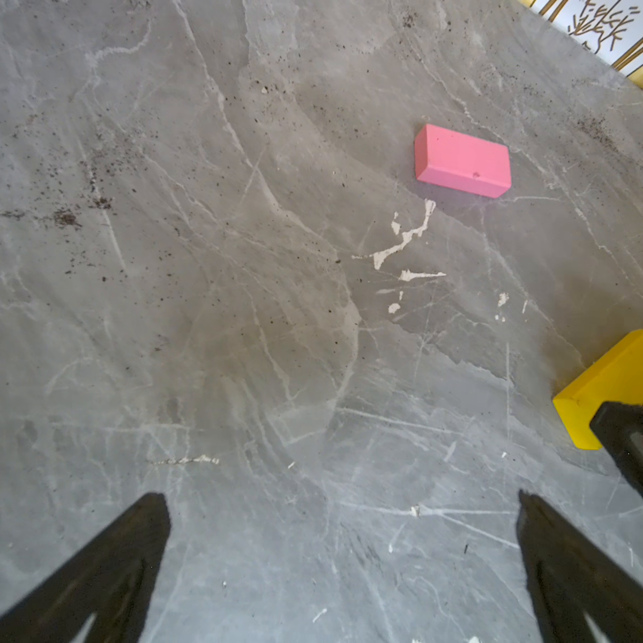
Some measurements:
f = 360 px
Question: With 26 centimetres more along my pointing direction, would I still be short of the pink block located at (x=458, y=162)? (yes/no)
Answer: No.

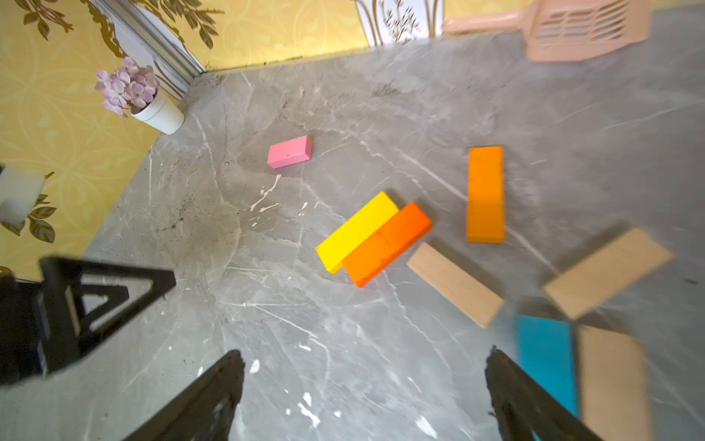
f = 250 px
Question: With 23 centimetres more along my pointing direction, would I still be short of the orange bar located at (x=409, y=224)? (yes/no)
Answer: No.

